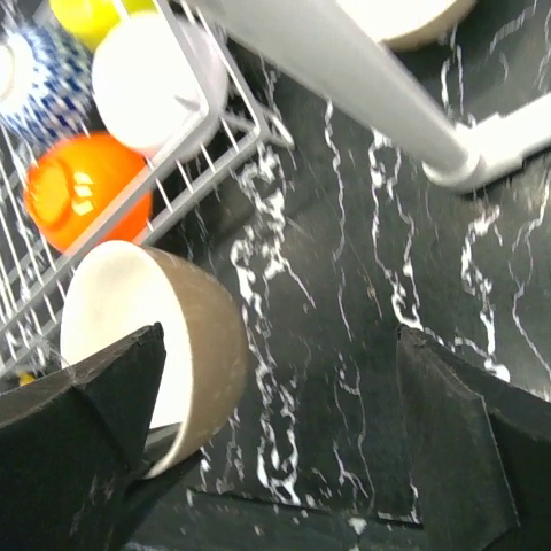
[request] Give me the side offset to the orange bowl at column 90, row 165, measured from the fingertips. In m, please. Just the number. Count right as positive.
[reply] -0.155
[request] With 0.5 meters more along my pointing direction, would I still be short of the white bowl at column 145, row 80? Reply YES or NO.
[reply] NO
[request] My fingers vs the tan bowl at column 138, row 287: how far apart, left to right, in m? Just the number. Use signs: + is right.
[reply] -0.078
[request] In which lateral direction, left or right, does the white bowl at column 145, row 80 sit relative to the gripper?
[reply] left
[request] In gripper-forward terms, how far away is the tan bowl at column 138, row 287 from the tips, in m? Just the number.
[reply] 0.085
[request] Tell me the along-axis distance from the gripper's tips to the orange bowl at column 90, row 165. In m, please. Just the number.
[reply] 0.236
